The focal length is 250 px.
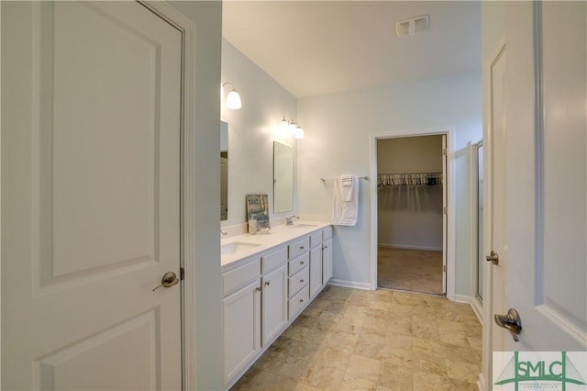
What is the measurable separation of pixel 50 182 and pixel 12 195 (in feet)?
0.28

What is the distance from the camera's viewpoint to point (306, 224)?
3.31 m

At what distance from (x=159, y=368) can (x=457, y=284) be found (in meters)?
3.10

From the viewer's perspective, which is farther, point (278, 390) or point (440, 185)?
point (440, 185)

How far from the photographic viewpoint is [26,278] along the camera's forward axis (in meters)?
0.67

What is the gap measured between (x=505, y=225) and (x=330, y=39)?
1953mm

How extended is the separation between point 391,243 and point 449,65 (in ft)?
13.1

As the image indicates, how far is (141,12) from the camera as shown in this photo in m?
0.94

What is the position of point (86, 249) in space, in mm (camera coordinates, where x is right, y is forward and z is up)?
(-649, 799, -168)

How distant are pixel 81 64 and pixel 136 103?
7.1 inches

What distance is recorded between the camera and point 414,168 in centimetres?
542

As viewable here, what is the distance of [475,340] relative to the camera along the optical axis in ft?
6.98

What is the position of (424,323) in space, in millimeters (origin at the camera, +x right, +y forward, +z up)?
(1241, 2418, -1215)

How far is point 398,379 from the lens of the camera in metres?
1.70

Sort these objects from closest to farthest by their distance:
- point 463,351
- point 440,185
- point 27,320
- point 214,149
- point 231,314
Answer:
point 27,320 → point 214,149 → point 231,314 → point 463,351 → point 440,185

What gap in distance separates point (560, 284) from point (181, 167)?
1211mm

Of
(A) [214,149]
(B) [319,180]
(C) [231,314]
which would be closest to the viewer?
(A) [214,149]

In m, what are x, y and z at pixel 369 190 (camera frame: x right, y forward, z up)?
(0.97, 3.25, 0.06)

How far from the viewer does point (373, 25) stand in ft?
6.77

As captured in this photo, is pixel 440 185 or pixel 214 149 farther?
pixel 440 185

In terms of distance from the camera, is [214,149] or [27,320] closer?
[27,320]

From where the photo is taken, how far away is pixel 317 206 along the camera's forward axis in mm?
3559

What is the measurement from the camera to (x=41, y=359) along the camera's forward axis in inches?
27.5
